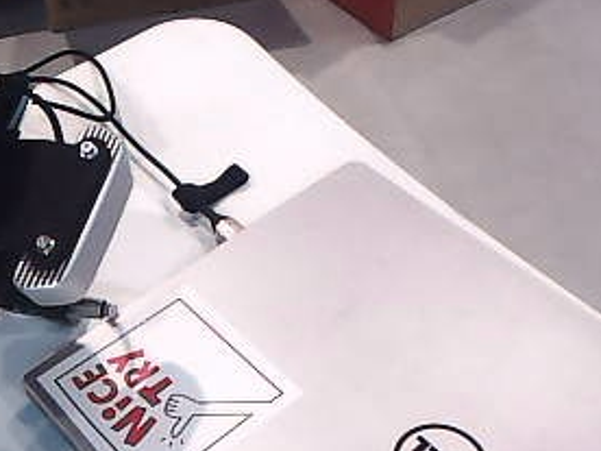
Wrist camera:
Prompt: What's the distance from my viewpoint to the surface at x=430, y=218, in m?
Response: 0.537 metres.

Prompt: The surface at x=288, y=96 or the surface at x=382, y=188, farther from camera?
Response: The surface at x=288, y=96.

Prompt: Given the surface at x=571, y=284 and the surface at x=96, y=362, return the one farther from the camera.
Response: The surface at x=571, y=284.

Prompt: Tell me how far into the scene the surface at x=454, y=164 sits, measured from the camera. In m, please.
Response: 1.608 metres.

